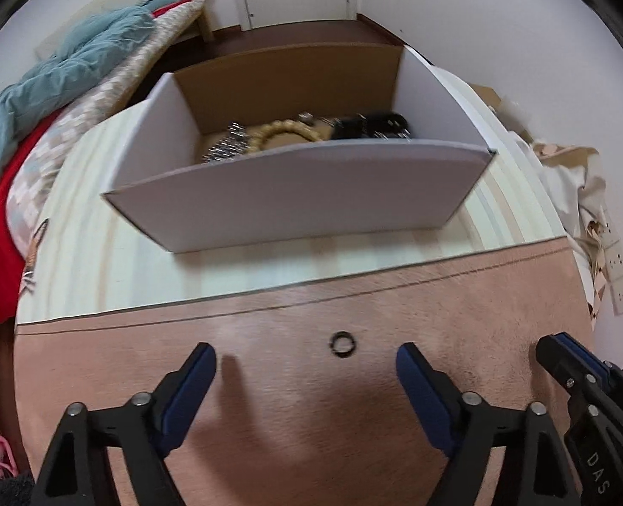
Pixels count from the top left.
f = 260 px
Please compute the straight-line distance between the surface at <351, 202> and the surface at <121, 343>.
Answer:
About 16.5 cm
What distance is the surface at <351, 202> from the camera at?
Answer:
About 12.2 cm
I'd like to know which is nearer the camera: the surface at <121, 343> or the surface at <404, 430>.
Answer:
The surface at <404, 430>
